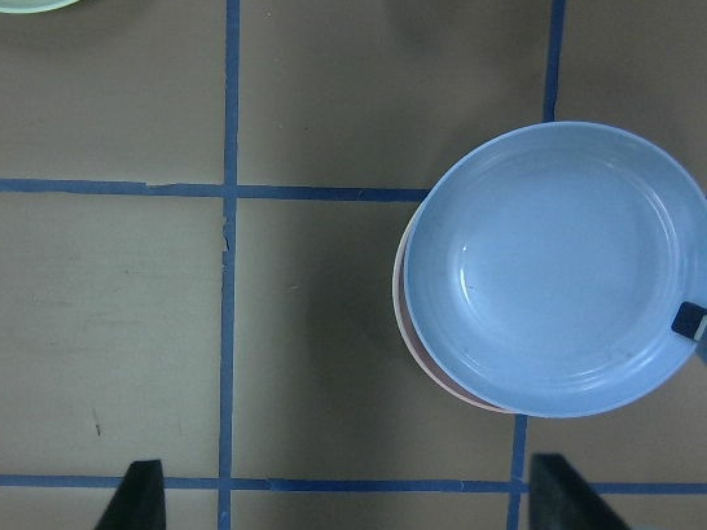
Q: How far must the end effector travel sideways and vertically to aim directly at the blue plate at pixel (556, 255)? Measure in mm.
A: 189 millimetres to the right / 21 millimetres up
Q: Is the gripper going to be short of the blue plate at pixel (556, 255) even after moving 200 millimetres in the direction it points?
A: Yep
